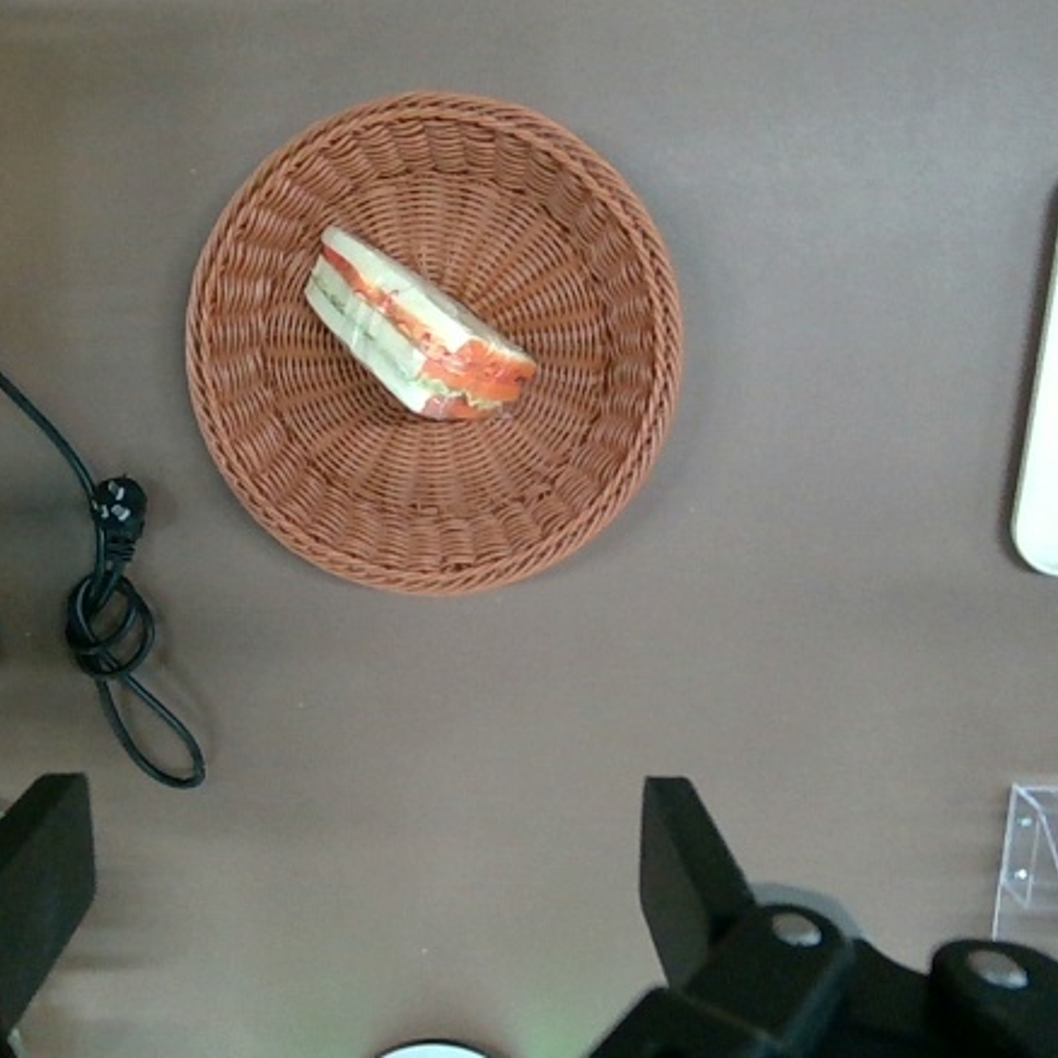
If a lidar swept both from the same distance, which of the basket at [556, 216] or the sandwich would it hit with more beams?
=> The basket.
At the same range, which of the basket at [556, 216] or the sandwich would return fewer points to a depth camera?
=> The sandwich.
